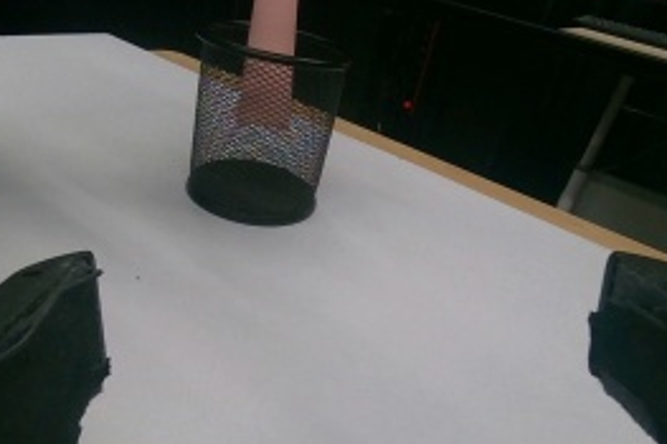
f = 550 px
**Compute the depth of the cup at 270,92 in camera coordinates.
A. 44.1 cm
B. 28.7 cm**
B.

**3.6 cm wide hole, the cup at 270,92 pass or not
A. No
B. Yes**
A.

